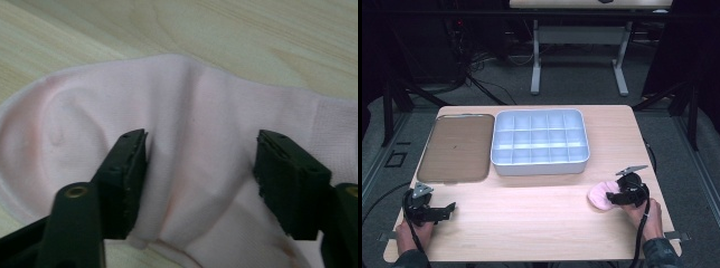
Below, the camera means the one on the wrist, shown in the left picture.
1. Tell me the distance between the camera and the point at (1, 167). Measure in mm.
115
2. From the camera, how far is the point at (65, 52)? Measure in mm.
128
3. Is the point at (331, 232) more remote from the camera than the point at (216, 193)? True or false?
False.
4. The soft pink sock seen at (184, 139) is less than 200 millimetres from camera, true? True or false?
True.
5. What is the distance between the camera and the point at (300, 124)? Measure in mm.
99
